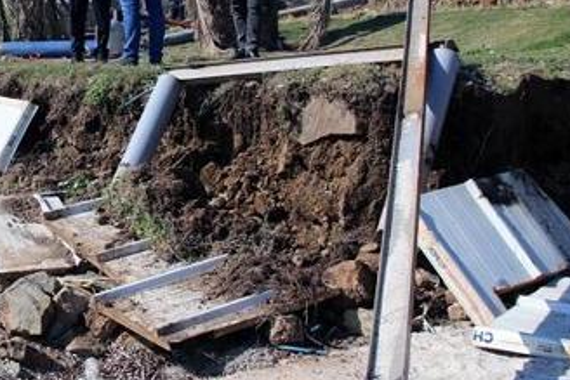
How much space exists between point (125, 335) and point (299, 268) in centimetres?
115

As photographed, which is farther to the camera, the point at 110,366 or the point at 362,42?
the point at 362,42

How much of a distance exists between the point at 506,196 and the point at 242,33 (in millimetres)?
3391

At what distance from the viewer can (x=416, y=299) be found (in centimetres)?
602

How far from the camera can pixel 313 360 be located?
573cm

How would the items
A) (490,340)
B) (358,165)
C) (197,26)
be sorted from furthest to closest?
(197,26) → (358,165) → (490,340)

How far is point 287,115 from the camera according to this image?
23.4 ft

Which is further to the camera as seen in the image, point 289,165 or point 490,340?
point 289,165

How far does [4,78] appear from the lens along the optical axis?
922 centimetres

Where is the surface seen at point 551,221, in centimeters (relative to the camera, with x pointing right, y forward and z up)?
(160, 659, -18)

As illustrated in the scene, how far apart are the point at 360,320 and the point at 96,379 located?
1.52 m

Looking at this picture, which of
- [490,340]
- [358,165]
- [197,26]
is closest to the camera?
[490,340]

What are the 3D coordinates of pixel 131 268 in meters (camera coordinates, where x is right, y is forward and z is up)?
(-0.97, 6.52, -0.50)

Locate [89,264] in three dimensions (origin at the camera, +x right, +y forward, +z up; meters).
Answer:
(-1.28, 6.71, -0.49)

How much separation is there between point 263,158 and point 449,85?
4.59ft

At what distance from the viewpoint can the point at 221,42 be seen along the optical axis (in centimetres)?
1106

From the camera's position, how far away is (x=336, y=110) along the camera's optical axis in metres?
6.83

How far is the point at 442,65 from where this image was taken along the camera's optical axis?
654cm

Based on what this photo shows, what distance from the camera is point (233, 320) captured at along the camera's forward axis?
587 cm

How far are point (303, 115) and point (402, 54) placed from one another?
0.80m

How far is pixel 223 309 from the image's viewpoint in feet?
19.3

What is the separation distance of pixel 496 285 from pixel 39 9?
8632mm

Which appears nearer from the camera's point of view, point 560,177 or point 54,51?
point 560,177
